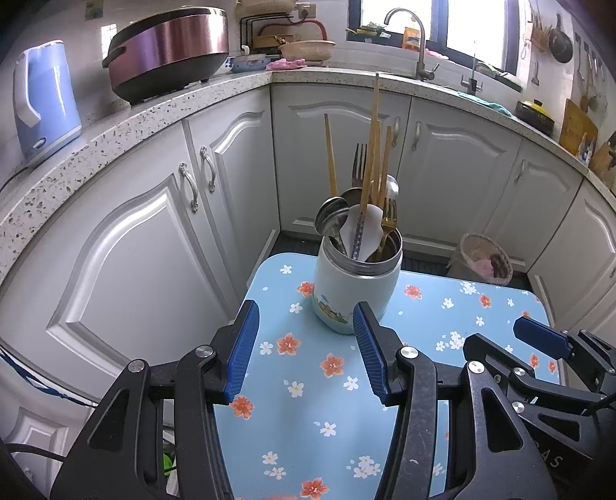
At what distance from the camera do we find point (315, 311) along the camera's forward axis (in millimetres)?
314

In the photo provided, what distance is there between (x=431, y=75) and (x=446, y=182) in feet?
1.784

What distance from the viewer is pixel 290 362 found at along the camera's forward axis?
0.272 meters

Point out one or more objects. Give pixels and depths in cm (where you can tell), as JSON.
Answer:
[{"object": "red cooker", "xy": [169, 46]}, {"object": "white spoon", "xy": [366, 231], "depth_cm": 25.1}, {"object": "blue flowered table", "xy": [308, 404], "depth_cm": 23.4}, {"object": "blue kettle", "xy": [42, 104]}, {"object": "white utensil jar", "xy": [352, 292], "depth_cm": 23.8}, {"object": "fork", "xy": [359, 164]}]

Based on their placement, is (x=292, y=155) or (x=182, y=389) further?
(x=292, y=155)

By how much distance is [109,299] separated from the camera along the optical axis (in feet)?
0.822

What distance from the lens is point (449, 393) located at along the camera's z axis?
0.062 m

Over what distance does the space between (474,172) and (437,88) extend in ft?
1.096

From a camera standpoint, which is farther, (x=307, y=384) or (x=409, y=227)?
(x=409, y=227)

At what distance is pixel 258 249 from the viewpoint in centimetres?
87.9

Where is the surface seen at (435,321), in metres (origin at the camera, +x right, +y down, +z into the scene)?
(0.194, 0.104, 0.305)

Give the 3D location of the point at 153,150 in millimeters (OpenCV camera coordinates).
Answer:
(-233, -155, 287)

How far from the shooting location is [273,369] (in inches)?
10.45

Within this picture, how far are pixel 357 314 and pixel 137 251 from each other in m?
0.343

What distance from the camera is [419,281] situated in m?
0.357

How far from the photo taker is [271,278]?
0.366m

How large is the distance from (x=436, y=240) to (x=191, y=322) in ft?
3.208
